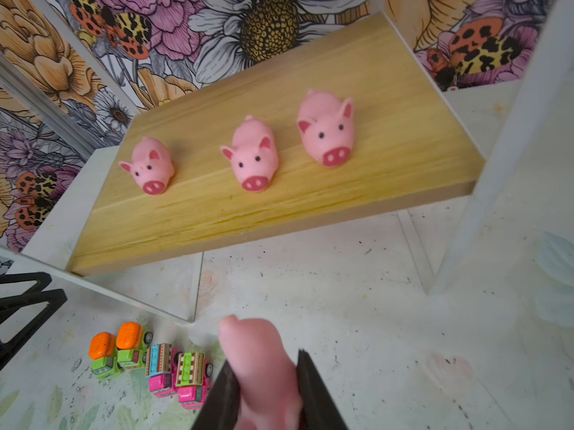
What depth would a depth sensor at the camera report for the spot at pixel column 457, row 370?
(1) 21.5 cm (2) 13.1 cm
(1)
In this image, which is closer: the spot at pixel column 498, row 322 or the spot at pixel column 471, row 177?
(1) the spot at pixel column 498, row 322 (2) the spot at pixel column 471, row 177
(2)
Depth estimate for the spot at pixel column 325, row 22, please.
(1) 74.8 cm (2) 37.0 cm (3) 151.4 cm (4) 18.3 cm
(2)
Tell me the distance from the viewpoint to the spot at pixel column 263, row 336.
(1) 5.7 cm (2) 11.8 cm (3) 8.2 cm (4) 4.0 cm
(3)
